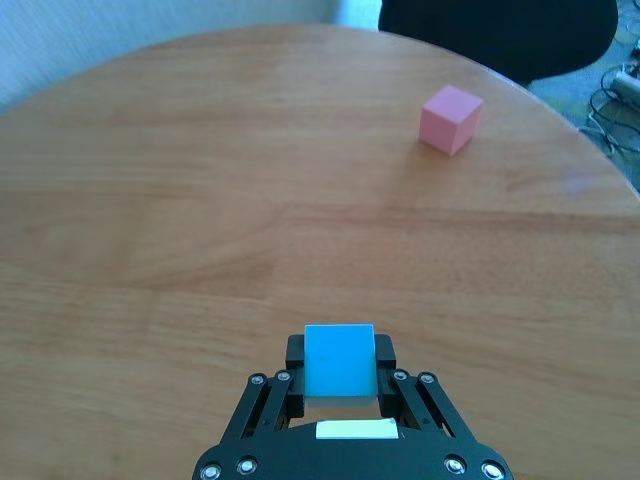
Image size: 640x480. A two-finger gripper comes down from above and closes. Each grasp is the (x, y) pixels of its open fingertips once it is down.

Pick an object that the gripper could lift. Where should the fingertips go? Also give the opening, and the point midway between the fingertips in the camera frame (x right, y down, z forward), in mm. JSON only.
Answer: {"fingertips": [[424, 162], [491, 111]], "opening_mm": 73, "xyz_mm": [105, -79, 286]}

